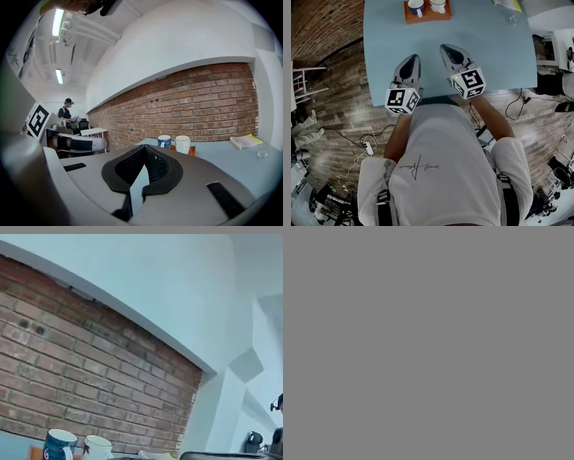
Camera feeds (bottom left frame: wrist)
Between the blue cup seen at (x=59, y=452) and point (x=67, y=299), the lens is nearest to the blue cup seen at (x=59, y=452).
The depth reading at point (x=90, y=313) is 0.703 m.
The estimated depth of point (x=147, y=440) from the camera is 0.785 m.
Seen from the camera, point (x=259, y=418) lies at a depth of 2.004 m.
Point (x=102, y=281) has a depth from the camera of 0.607 m.
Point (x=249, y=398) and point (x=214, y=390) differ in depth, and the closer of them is point (x=214, y=390).
